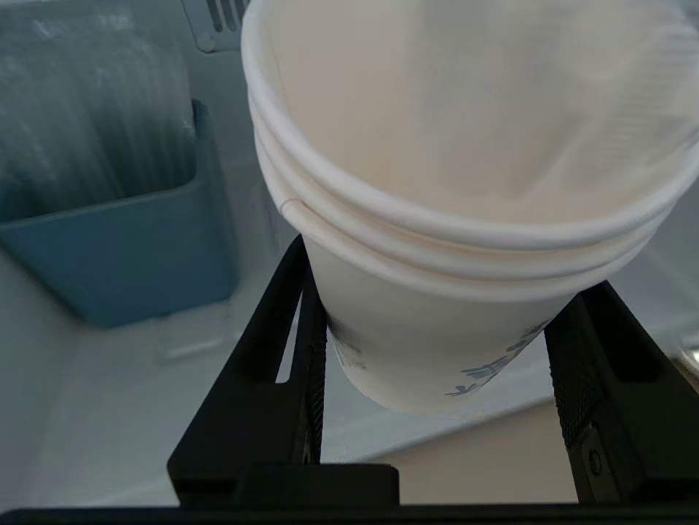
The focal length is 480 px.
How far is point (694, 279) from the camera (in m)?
0.232
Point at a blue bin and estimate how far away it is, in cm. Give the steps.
Position in the image: (130, 256)
Edges: (33, 273), (224, 193)
Span in the image = sqrt((224 - 33)^2 + (273 - 193)^2) = 207 px
Physical span: about 9.4 cm
Depth = focal length * physical span / span in the image = 480 * 9.4 / 207 = 21.8 cm
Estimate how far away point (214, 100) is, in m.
0.297
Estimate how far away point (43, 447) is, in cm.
20.7
